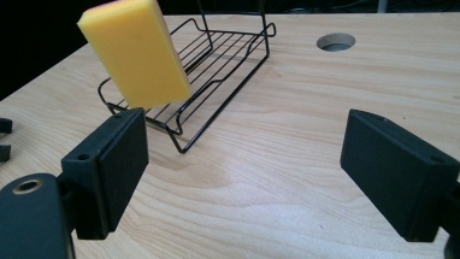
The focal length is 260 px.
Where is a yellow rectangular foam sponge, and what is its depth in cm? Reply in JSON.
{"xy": [122, 25], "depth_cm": 23.1}
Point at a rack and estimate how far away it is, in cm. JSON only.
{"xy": [223, 56], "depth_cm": 41.0}
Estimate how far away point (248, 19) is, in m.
0.488
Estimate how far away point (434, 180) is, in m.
0.062
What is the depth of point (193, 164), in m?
0.266
